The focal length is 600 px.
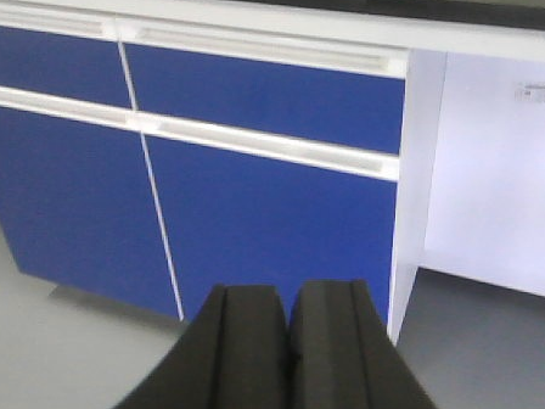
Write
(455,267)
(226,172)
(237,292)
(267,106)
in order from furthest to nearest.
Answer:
(455,267), (226,172), (267,106), (237,292)

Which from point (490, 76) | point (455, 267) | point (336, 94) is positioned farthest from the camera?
point (455, 267)

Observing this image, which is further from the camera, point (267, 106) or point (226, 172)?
point (226, 172)

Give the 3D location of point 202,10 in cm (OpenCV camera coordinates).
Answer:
(-8.3, -23.2, 71.2)

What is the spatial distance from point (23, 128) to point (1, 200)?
0.209 metres

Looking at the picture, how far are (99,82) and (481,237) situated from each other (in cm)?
77.8

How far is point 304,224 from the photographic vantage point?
871 mm

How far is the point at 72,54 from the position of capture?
84.3 centimetres

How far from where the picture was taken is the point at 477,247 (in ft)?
3.975

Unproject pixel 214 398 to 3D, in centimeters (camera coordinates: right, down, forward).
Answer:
(-0.8, 2.7, 8.5)

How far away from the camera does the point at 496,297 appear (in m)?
1.263

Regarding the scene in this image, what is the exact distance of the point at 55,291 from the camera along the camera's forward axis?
54.19 inches

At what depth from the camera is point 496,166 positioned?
3.545 ft

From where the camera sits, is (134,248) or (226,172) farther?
(134,248)

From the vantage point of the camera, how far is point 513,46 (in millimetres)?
602

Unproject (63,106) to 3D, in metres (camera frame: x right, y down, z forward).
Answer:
(-0.313, -0.148, 0.913)

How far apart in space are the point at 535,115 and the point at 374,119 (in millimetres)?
416

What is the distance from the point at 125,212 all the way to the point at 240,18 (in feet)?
1.433

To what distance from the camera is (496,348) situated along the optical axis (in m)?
1.168

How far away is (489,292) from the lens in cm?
127.7

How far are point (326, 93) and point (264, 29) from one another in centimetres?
10.5

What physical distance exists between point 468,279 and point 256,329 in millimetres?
1289

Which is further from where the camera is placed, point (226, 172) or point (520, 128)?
point (520, 128)
